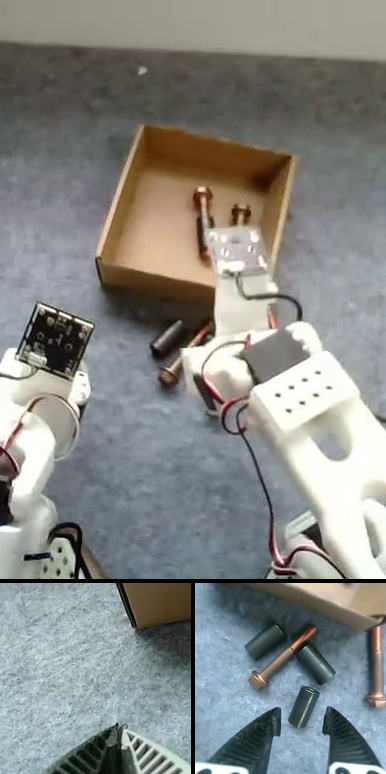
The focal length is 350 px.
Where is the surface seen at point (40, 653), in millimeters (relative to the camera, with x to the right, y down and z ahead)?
(-33, -16, 219)

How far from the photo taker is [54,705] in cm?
20.0

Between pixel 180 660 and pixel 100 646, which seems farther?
pixel 100 646

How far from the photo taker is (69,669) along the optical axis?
207 millimetres

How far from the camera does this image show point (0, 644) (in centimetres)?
23.1

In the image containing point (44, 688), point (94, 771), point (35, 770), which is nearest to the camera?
point (94, 771)

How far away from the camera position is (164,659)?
0.626 ft

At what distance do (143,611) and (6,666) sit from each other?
0.304 ft

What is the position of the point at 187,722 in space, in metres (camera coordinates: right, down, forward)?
(0.047, 0.023, 0.171)

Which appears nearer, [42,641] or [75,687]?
[75,687]

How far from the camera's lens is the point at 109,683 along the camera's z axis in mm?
195

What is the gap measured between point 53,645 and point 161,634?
0.067 m

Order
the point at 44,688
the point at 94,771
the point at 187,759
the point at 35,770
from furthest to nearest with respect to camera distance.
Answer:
the point at 44,688, the point at 35,770, the point at 187,759, the point at 94,771

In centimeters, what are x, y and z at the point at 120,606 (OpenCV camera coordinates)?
(1.6, -4.5, 21.6)

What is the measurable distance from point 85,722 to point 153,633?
0.065m

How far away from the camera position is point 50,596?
0.237m

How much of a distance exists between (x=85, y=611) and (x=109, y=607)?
16mm

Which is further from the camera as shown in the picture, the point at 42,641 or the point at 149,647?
the point at 42,641

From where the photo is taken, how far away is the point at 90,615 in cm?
22.0

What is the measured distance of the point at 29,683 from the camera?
0.211 m

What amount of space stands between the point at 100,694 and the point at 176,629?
0.188 feet

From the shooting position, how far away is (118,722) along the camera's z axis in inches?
7.20

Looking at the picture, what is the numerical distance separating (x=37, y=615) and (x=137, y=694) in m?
0.091
